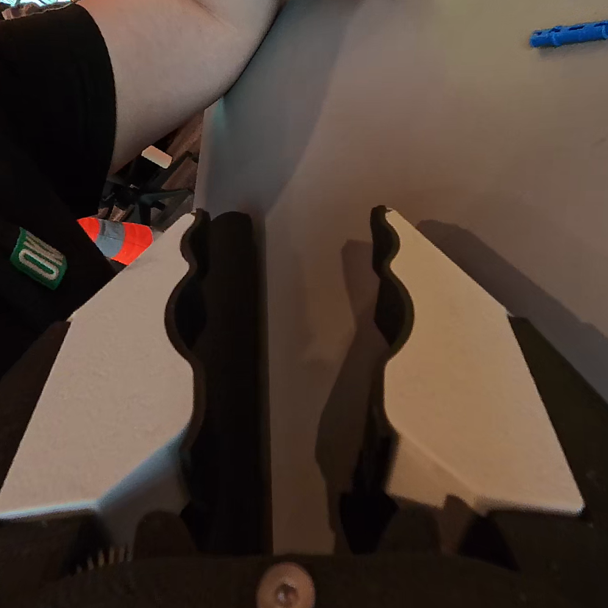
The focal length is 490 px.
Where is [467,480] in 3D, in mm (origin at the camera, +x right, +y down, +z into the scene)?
(21, 23, 68)

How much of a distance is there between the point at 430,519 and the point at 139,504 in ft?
0.12

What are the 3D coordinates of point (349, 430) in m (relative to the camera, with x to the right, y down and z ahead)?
(0.014, 0.039, 0.161)

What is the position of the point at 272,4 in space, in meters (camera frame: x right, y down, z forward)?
(-0.024, -0.231, 0.353)

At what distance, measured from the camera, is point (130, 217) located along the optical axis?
2.43m

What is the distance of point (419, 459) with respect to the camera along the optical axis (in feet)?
0.23

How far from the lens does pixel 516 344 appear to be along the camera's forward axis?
8.8 centimetres

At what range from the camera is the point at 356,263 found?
7.43 inches

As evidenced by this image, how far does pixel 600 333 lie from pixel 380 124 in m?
0.13

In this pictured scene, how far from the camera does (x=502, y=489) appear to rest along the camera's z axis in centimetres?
6.7

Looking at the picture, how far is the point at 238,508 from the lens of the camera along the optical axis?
0.557 ft

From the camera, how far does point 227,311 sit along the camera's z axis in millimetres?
216

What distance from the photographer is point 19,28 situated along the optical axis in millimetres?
290

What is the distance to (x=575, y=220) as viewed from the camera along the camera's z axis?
12.7 centimetres
